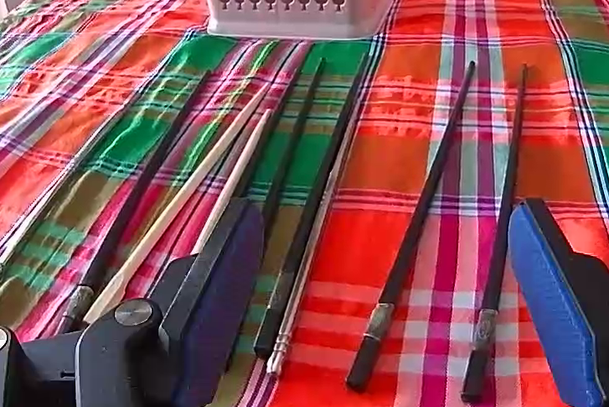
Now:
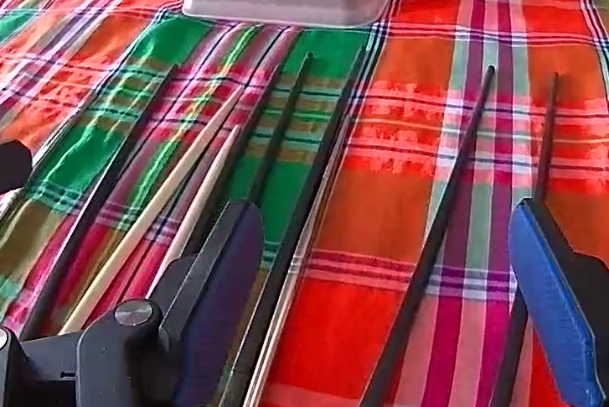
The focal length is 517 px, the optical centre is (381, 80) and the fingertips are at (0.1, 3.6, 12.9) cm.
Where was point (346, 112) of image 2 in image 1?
[357, 98]
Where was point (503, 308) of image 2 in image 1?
[491, 221]
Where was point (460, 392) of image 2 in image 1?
[463, 278]
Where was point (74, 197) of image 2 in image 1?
[130, 167]
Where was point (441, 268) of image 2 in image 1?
[440, 196]
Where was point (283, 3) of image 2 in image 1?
[297, 22]
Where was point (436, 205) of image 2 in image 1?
[432, 156]
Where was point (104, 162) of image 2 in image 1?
[154, 141]
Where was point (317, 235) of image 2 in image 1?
[340, 181]
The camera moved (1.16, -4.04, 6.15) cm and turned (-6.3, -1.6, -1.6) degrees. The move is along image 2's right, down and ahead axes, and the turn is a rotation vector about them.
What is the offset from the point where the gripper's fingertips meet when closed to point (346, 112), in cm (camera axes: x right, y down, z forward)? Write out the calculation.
Same point in image 1: (357, 98)
Lens distortion: small
With the camera's turn undone = (357, 98) rotated by (6.3, 1.6, 1.6) degrees = (372, 41)
Shift in y = 41 − 112 = -71 px
Pixels from centre = 41 − 80 = -39 px
Depth = (focal length × move down − pixels from centre × move ahead) ÷ shift = (517 × (-4.04) − (-39) × 6.15) ÷ (-71) = (-2088.68 − (-239.85)) ÷ (-71) = -1848.83 ÷ (-71) = 26.0 cm
Right of the camera = (x − centre x) × depth ÷ focal length = (346 − 381) × 26.0 ÷ 517 = -1.8 cm
Down from the camera = (y − centre y) × depth ÷ focal length = (112 − 80) × 26.0 ÷ 517 = 1.6 cm
From the fingertips = (right, down, depth) − fingertips = (-1.8, 1.6, 26.0) − (0.1, 3.6, 12.9) = (-1.9, -2.0, 13.1) cm
Would closing now pinch that exact spot? no
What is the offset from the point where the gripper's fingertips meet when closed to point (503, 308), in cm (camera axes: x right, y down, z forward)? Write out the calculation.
Same point in image 1: (491, 221)
Lens distortion: too large to triangulate
Depth by eye ≈ 16.7 cm
Right of the camera ≈ 4.3 cm
Down from the camera ≈ 8.1 cm
From the fingertips = (right, down, depth) − fingertips = (4.3, 8.1, 16.7) − (0.1, 3.6, 12.9) = (4.2, 4.5, 3.8) cm
Would closing now pinch that exact spot? no
